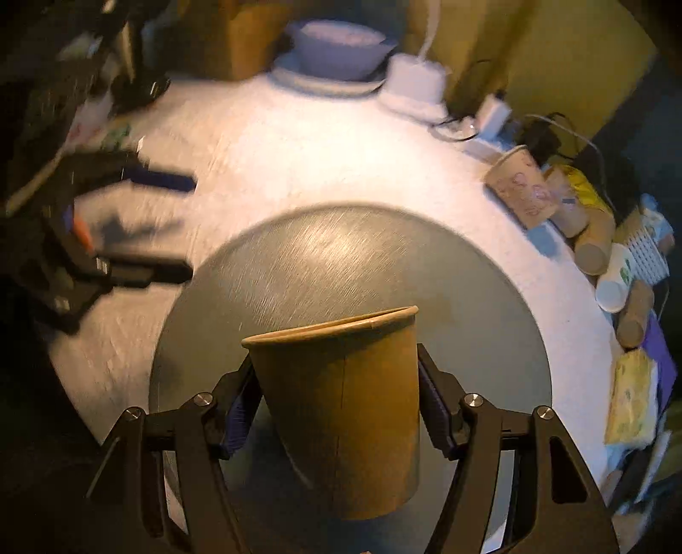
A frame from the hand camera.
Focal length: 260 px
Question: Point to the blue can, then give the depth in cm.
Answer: Not visible.

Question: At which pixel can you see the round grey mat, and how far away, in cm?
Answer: 341,264, 18.2 centimetres

